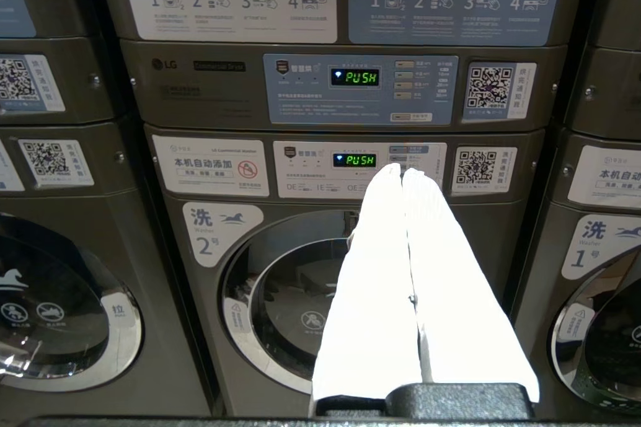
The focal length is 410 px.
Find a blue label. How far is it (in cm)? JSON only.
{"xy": [406, 12], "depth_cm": 55.2}
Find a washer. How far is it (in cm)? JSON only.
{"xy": [638, 310], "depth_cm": 82.4}
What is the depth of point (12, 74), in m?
0.608
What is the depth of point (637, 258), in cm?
74.8
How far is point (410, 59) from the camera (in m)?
0.583
